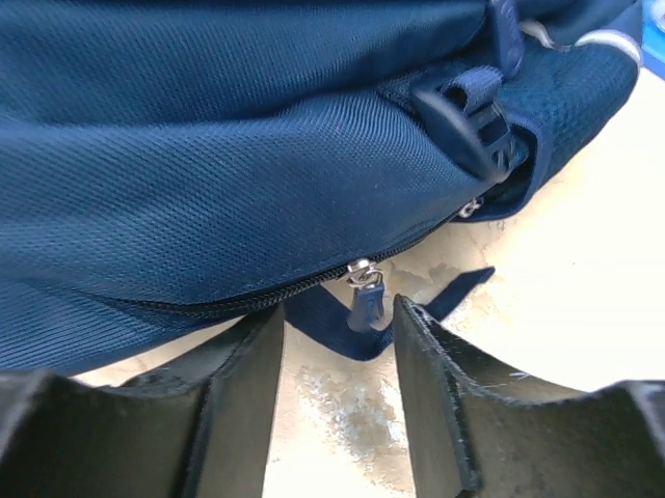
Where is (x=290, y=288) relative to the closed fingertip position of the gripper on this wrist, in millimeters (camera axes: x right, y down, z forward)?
(-15, -7, -18)

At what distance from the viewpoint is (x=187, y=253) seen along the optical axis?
10.0 centimetres

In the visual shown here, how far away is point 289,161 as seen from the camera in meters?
0.104

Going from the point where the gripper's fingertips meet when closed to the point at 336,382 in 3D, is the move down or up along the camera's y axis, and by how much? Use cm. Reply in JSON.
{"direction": "down", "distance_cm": 5.8}

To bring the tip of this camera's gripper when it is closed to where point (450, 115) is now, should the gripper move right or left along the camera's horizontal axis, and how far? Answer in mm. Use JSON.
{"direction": "right", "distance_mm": 37}

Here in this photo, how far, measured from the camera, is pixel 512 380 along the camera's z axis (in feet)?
0.235

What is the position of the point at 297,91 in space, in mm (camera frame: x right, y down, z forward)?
(-12, -45, 111)

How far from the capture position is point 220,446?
7.3 cm

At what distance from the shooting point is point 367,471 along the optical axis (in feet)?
0.728

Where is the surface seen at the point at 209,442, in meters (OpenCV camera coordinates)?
(-0.022, 0.031, 0.067)

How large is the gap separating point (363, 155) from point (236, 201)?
0.039 metres

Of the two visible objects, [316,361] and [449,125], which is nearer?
[449,125]

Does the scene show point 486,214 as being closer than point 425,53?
No

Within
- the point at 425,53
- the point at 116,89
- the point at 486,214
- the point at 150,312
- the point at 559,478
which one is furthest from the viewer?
the point at 486,214

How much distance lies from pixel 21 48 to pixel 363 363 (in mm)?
211

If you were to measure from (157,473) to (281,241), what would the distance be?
0.220 feet

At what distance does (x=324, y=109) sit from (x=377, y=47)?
0.028 m

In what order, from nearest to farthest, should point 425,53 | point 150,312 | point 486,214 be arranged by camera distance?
point 150,312 < point 425,53 < point 486,214

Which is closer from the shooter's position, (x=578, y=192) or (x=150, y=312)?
(x=150, y=312)

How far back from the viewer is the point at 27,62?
0.084 metres

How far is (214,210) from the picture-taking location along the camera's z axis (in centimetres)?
9.8

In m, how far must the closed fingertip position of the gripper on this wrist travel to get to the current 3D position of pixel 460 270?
0.137

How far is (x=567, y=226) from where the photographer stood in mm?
264

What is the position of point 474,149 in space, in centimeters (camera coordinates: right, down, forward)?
(4.5, -3.6, 13.7)

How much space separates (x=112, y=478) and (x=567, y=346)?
9.74 inches

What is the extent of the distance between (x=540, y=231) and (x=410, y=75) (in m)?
0.172

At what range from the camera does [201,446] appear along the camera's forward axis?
6.3cm
